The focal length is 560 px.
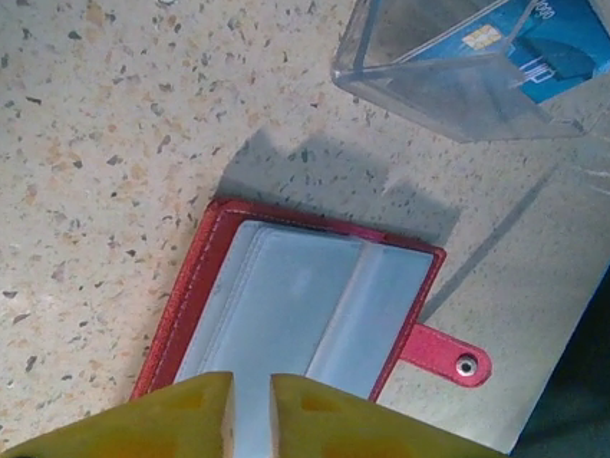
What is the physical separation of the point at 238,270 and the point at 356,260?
61mm

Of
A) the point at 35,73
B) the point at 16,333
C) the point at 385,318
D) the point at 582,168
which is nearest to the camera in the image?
the point at 35,73

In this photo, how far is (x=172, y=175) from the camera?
0.139 metres

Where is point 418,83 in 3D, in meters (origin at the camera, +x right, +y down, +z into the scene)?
(0.034, -0.045, 0.173)

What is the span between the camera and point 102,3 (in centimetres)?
10.6

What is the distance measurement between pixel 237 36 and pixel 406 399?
10.49 inches

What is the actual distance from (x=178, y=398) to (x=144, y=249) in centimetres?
7.0

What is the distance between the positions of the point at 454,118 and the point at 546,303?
35.3 cm

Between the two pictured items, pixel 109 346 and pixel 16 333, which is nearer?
pixel 16 333

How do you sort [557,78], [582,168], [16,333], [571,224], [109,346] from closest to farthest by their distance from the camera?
[16,333] < [109,346] < [557,78] < [582,168] < [571,224]

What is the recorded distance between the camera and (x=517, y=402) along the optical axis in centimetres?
59.8

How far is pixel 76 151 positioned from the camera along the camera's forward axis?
11.6 cm

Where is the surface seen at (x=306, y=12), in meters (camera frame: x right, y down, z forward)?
(0.000, -0.059, 0.149)

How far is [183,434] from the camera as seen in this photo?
0.069 m

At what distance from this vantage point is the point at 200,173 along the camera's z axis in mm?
145

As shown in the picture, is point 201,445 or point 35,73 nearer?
point 201,445

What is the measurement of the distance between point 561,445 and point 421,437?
2.420 ft

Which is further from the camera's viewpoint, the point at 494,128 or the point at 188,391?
the point at 494,128

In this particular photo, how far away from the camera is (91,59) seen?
4.31 inches

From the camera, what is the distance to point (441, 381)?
14.90 inches

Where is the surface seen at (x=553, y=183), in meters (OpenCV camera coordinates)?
(0.160, -0.030, 0.379)

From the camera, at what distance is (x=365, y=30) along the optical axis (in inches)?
6.69

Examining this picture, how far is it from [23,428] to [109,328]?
3.3cm
